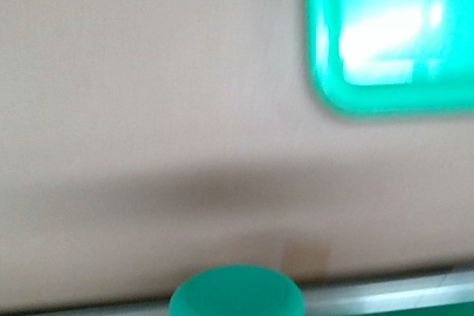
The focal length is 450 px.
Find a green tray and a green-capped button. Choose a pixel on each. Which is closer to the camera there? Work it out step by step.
Green tray: pixel (448, 4), depth ≈ 26.3 cm
Green-capped button: pixel (238, 308), depth ≈ 12.9 cm
Depths: 12.9 < 26.3
Closer: green-capped button
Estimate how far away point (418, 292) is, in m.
0.223
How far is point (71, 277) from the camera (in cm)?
28.9
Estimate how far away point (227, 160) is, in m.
0.278
